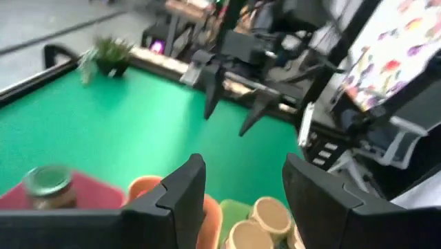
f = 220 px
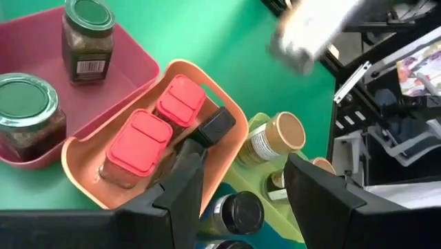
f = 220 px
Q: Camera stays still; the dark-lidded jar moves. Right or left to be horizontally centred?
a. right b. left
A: a
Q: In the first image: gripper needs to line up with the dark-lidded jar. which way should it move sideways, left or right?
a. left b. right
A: a
